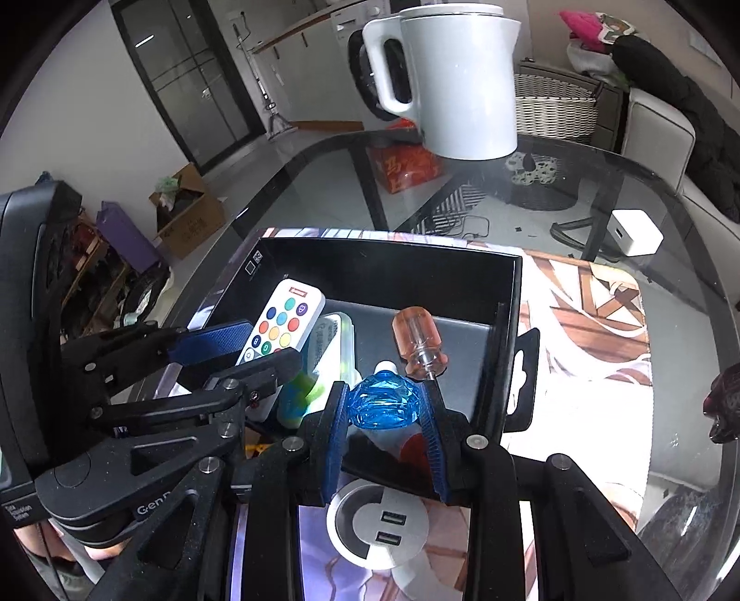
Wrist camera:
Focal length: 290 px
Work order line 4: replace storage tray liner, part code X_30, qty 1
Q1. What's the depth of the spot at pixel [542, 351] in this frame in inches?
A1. Roughly 6.9 inches.

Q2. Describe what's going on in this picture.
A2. Black gripper jaws with blue pads hold a shiny blue object over a black box of small items on a glass table, with a white kettle behind.

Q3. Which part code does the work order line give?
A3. X_30

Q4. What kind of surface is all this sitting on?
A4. glass table with a printed mat

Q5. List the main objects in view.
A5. kettle, black box, remote, screwdriver, blue object, USB socket, white cube

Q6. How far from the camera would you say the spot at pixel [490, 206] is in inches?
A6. 10.5 inches from the camera.

